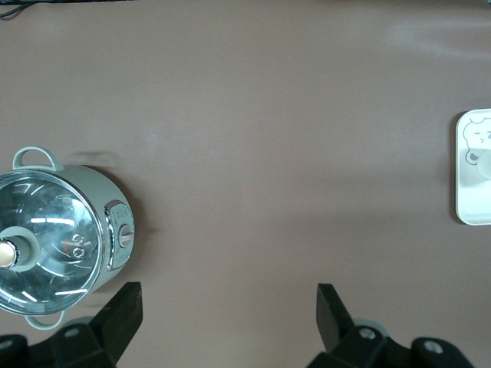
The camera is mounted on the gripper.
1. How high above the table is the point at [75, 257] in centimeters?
7 cm
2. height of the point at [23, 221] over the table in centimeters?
9 cm
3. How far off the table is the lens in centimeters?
59 cm
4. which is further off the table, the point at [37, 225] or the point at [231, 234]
The point at [37, 225]
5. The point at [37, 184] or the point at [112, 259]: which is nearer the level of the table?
The point at [37, 184]
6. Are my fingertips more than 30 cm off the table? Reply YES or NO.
YES
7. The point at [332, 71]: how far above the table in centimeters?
0 cm
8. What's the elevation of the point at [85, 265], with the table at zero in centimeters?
7 cm
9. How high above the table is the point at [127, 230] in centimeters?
8 cm
